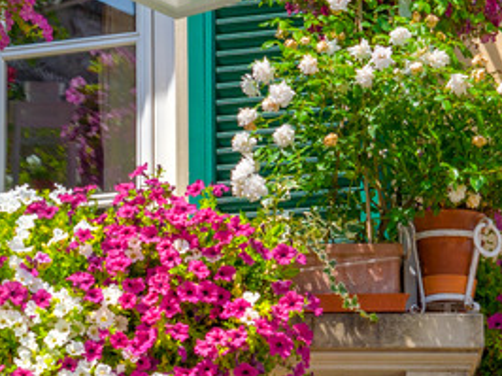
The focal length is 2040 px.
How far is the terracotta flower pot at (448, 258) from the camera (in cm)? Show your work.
Edge pixels: (454, 208), (454, 302)
Physical span: about 27.1 cm
Span in pixels = 302 - 208 = 94 px
Distance = focal length * physical span / span in pixels = 2040 * 27.1 / 94 = 588.1 cm
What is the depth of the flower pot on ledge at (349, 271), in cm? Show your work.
Edge pixels: (296, 279), (402, 277)
Physical span: about 30.7 cm
Span in pixels = sqrt((402 - 296)^2 + (279 - 277)^2) = 106 px
Distance = focal length * physical span / span in pixels = 2040 * 30.7 / 106 = 590.8 cm
